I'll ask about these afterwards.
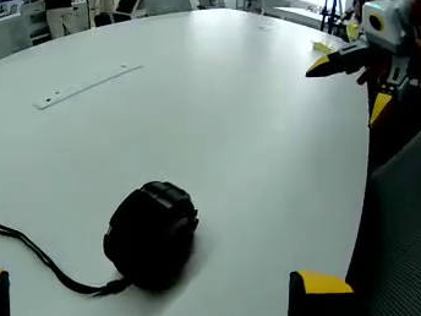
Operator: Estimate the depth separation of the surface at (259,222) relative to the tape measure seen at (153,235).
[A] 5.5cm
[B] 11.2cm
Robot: B
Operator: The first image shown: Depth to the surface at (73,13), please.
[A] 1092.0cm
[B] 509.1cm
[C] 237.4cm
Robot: C
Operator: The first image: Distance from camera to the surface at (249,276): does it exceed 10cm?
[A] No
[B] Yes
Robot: B
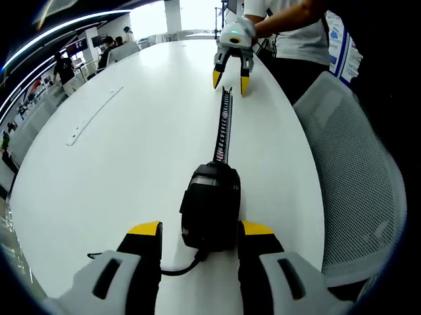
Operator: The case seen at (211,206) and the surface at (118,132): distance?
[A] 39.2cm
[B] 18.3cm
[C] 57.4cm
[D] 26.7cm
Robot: D
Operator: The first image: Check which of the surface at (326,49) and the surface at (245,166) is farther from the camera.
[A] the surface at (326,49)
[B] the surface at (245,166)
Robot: A
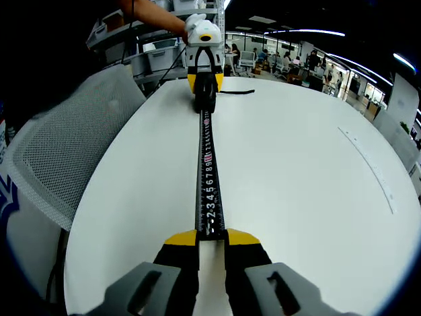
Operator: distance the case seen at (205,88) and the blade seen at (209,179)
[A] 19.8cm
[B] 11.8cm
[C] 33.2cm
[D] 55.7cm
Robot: A
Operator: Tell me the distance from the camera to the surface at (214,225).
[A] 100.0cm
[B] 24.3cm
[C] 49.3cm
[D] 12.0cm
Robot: D
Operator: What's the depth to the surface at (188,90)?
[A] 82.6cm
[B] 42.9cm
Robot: B
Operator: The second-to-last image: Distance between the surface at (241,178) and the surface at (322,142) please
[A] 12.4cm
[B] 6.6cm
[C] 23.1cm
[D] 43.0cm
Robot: C
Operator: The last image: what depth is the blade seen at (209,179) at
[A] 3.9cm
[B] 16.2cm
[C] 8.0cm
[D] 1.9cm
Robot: B
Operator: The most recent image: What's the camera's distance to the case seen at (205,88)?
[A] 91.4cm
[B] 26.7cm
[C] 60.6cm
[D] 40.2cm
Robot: B
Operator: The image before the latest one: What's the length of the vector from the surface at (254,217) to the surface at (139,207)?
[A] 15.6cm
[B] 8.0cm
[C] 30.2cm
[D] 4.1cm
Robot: A
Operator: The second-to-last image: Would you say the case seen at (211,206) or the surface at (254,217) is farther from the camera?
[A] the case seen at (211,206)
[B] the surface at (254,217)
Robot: B
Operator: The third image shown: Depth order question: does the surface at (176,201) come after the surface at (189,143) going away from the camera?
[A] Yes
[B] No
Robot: B
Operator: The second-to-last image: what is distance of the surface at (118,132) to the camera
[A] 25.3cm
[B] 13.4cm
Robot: A
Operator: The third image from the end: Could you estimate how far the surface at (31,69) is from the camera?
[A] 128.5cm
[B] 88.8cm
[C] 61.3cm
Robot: C
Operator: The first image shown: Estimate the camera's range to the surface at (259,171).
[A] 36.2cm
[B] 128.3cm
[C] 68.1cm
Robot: A
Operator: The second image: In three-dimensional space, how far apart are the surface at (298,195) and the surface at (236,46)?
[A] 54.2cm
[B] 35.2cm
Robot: B
